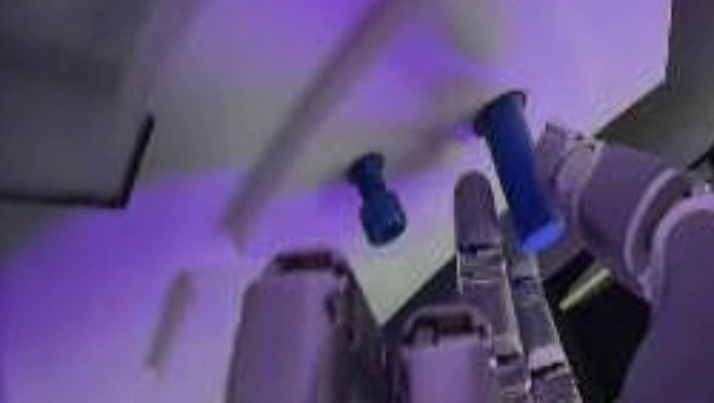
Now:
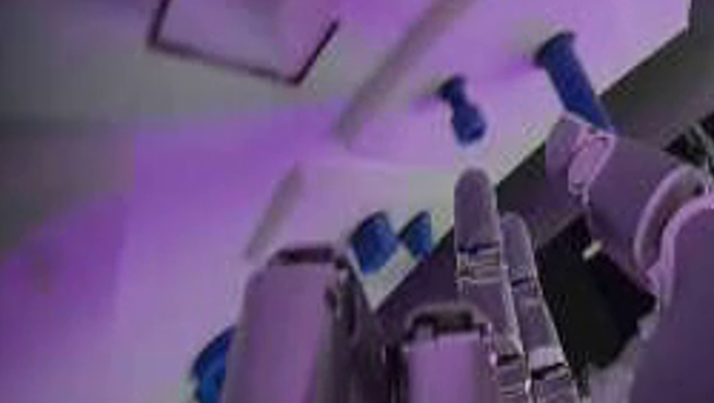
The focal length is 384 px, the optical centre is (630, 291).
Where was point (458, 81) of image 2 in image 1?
[372, 160]
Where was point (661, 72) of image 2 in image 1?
[634, 129]
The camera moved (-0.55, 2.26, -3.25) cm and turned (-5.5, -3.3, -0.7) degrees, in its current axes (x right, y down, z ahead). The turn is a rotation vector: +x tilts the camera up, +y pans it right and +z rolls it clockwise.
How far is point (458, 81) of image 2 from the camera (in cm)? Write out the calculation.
In image 1: (372, 160)
Lens distortion: too large to triangulate
Depth by eye ≈ 13.4 cm
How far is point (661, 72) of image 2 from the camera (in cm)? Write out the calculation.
In image 1: (634, 129)
Lens distortion: too large to triangulate
Depth by eye ≈ 31.0 cm
